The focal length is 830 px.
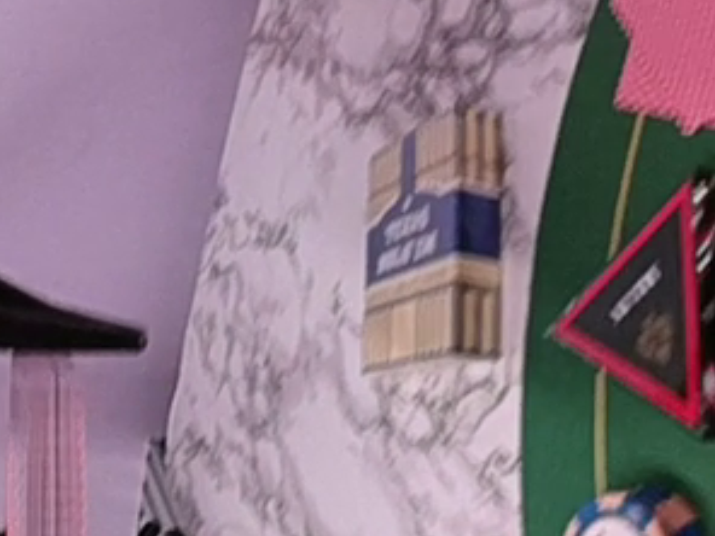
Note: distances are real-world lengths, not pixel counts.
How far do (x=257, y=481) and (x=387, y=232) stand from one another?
0.21 metres

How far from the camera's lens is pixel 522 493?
252 mm

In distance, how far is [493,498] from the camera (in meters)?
0.27

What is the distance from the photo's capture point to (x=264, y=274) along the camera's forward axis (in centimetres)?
49.5

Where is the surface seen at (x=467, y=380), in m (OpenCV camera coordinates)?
(0.039, 0.040, 0.293)

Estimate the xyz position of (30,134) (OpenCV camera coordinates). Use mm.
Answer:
(-246, -105, 594)

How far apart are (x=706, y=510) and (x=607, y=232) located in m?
0.09

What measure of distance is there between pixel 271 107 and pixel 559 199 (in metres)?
0.30

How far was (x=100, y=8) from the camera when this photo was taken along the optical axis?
0.59m

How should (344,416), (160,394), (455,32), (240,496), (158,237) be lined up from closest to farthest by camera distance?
(455,32), (344,416), (240,496), (158,237), (160,394)

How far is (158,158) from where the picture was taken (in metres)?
0.64

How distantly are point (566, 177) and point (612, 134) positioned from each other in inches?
0.90

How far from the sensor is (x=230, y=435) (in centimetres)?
51.4

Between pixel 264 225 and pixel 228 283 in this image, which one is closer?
pixel 264 225

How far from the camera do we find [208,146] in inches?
25.60

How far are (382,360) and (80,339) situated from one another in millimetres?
135

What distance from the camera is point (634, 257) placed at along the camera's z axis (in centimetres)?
21.1

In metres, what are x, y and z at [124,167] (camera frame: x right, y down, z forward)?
(-0.180, -0.080, 0.629)

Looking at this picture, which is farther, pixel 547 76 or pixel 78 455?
pixel 547 76

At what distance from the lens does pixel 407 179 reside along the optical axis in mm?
313

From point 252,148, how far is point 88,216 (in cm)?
16.3

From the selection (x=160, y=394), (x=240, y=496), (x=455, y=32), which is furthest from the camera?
(x=160, y=394)
